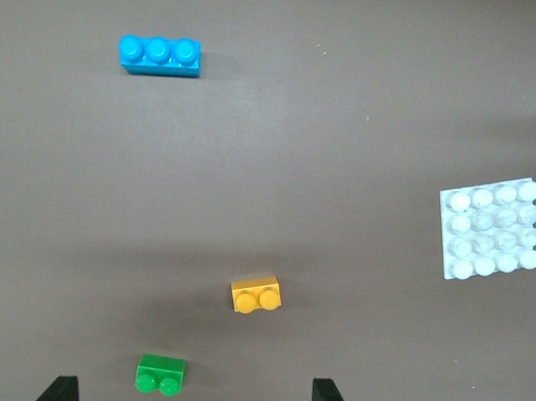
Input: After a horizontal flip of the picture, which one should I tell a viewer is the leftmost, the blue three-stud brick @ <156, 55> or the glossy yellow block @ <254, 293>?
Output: the glossy yellow block
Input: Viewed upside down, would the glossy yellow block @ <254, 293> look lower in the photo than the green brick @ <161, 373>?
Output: yes
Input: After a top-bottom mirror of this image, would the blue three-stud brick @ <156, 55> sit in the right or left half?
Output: left
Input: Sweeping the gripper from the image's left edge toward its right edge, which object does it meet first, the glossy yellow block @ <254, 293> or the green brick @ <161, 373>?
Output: the green brick
